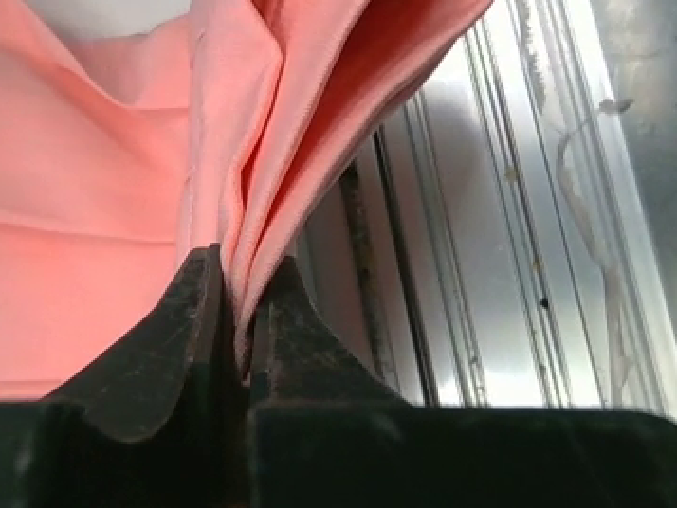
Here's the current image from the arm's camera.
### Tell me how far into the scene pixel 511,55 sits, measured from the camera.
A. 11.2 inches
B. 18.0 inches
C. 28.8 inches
A.

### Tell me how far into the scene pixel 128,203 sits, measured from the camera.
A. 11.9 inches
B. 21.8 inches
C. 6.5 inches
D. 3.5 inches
A.

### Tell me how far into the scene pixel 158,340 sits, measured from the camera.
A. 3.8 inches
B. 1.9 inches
A.

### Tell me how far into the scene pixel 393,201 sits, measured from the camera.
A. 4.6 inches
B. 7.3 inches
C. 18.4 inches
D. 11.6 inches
D.

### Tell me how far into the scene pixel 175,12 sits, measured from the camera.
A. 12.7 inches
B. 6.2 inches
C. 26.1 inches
A.

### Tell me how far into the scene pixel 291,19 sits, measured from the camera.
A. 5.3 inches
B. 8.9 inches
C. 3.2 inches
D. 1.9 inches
A.

